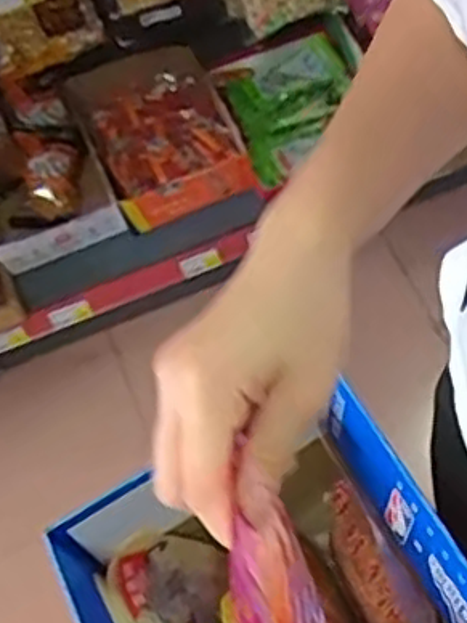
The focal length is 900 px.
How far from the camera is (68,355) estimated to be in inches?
58.02

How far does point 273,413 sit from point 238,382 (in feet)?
0.065

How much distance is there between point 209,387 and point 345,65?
1216 millimetres

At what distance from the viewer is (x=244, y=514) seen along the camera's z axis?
1.103ft

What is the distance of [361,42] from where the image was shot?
1.409 m

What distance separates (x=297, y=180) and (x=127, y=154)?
106.2 centimetres

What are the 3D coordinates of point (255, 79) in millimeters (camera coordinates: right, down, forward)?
(40, -383, 1486)

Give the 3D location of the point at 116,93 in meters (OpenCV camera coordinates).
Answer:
(-0.188, -0.357, 1.506)

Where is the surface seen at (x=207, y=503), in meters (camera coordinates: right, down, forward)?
(-0.008, 0.069, 0.327)

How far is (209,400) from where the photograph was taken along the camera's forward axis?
0.332m

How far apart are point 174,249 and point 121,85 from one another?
12.93 inches

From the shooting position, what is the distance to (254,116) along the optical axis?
146.6 cm

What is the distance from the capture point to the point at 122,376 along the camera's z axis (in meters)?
1.449

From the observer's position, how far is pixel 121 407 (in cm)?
144.9

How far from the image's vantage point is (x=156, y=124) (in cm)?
145.9

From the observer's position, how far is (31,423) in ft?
4.833

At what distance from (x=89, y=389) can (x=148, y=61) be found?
55.4 centimetres
